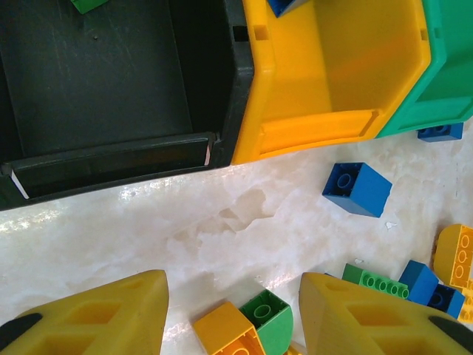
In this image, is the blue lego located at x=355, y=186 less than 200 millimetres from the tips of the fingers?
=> yep
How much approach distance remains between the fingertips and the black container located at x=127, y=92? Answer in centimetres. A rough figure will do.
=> 12 centimetres
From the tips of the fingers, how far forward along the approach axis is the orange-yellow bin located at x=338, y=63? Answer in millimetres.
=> 176 millimetres
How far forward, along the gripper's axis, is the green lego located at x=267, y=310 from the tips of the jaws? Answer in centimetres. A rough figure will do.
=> 8 centimetres
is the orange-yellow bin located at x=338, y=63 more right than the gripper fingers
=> yep
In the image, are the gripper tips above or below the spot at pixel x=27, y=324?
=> above
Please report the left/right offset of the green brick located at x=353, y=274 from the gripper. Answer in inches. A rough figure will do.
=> right: 4 inches
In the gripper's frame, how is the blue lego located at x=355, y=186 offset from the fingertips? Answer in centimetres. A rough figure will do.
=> right: 9 centimetres, down: 3 centimetres, forward: 13 centimetres
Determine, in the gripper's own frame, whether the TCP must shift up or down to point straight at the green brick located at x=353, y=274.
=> down
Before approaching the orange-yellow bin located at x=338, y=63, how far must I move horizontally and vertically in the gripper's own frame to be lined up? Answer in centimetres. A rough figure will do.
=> right: 8 centimetres, up: 5 centimetres
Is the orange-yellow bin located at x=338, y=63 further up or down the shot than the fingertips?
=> up
